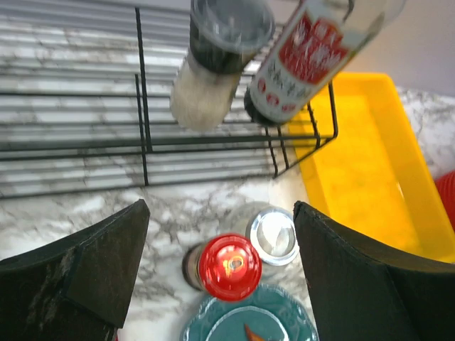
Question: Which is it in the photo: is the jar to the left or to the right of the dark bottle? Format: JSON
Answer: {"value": "left"}

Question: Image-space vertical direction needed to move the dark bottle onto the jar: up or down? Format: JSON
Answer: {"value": "down"}

